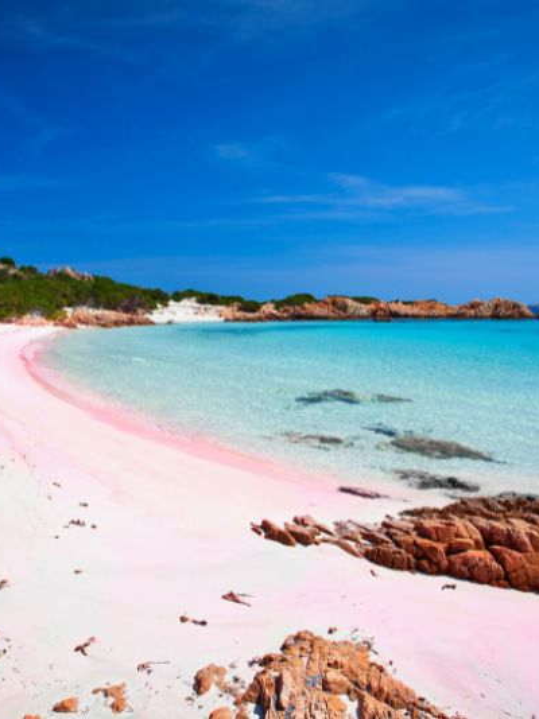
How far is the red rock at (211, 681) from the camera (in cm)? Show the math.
Edges: (193, 679), (225, 679)
Actual size ≈ 16.0 cm
Size in pixels = 225 - 193 = 32 px
Focal length ≈ 510 px
Distance = focal length · actual size / size in pixels = 510 · 16.0 / 32 = 255.0 cm
